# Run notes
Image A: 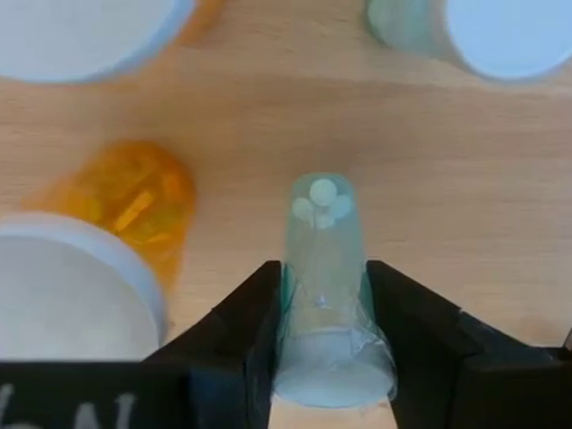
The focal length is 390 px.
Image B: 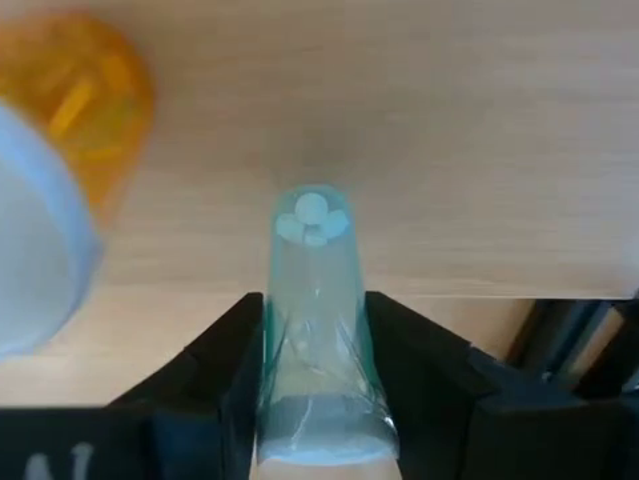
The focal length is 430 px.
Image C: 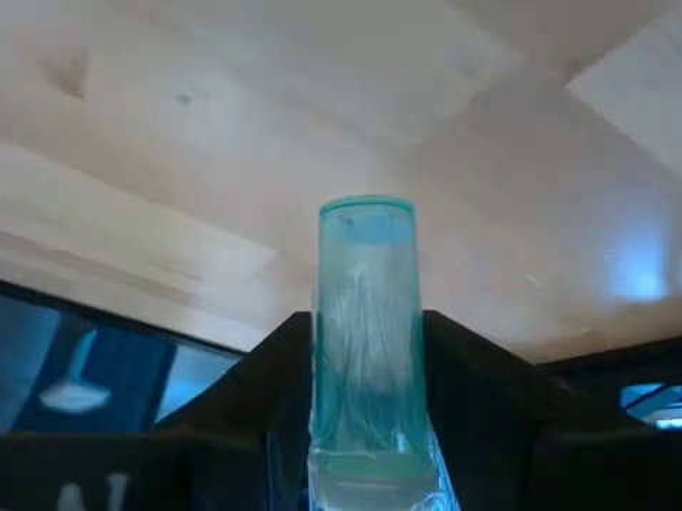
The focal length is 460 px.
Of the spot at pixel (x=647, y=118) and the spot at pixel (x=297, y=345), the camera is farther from the spot at pixel (x=647, y=118).
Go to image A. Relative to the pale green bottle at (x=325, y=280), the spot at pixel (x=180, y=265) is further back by 0.054 m.
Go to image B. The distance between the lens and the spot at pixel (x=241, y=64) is 0.103 m.
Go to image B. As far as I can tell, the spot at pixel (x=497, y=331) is 0.229 m from the camera.
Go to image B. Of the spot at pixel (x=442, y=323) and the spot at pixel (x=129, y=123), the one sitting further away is the spot at pixel (x=442, y=323).
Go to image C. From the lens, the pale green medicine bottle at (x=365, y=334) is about 0.094 m away.
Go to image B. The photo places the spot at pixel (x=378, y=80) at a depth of 0.108 m.
